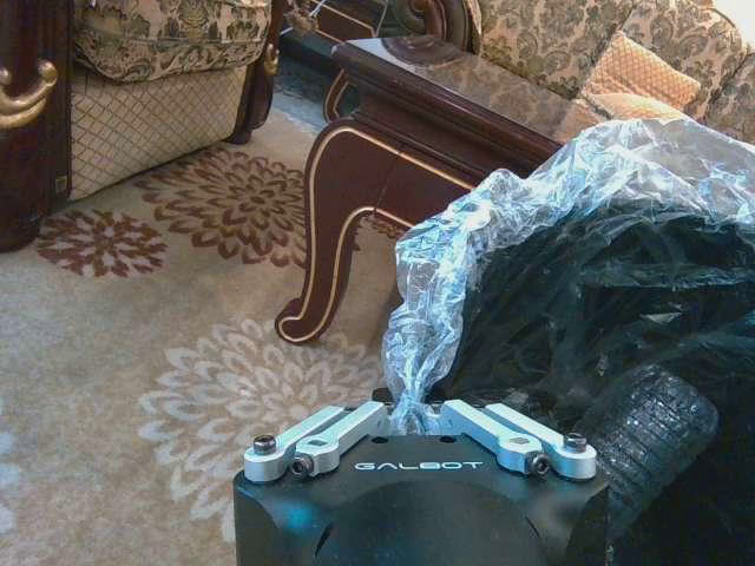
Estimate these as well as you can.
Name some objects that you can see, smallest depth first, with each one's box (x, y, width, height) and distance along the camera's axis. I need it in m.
1. dark wooden coffee table: [276, 37, 324, 306], 0.586 m
2. beige cushion: [74, 0, 197, 81], 0.732 m
3. floral sofa: [71, 0, 207, 198], 0.910 m
4. beige cushion: [589, 93, 99, 27], 1.659 m
5. beige cushion: [582, 32, 119, 79], 1.941 m
6. beige cushion: [623, 0, 125, 120], 1.948 m
7. floral sofa: [394, 0, 361, 143], 2.022 m

